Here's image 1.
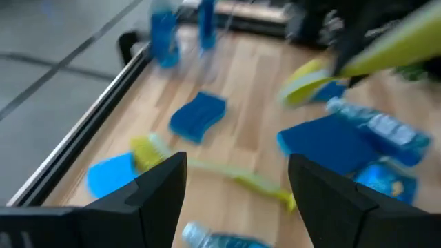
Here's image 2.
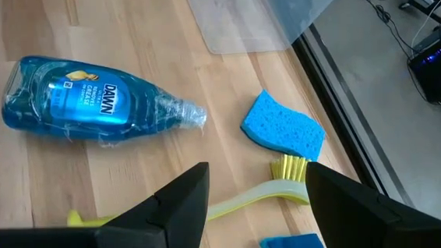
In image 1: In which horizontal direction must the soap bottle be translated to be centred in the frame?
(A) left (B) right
A
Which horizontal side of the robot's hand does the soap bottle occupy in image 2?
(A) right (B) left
B
